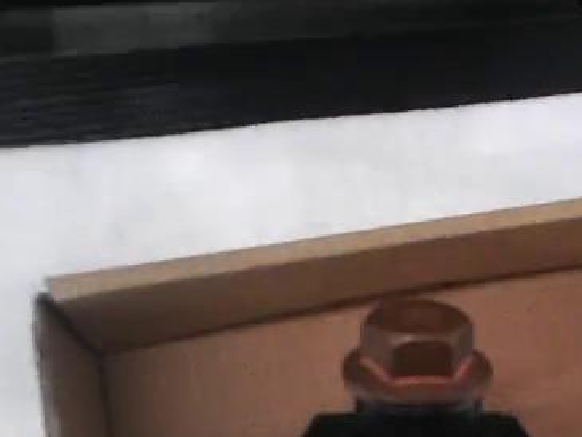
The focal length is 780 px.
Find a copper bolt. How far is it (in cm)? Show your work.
Pixel: (413, 358)
Endpoints: (356, 350), (474, 350)
Size in pixels = 474 - 356 = 118 px
Real size ≈ 1.6 cm
Distance from the camera = focal length · real size / size in pixels = 780 · 1.6 / 118 = 10.6 cm
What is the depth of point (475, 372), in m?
0.104
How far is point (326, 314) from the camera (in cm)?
19.6
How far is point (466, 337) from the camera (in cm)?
10.3
